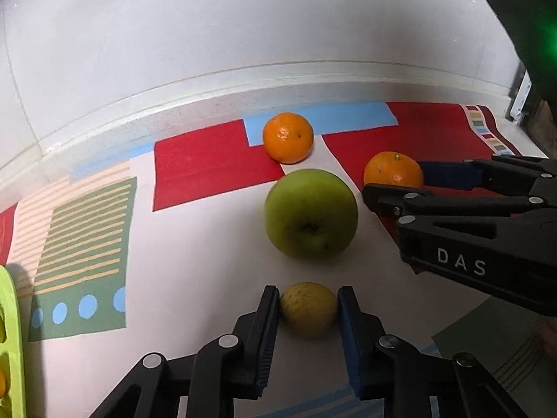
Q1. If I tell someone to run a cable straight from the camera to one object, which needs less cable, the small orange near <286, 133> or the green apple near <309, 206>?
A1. the green apple

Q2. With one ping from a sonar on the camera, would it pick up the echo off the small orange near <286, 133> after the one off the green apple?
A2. yes

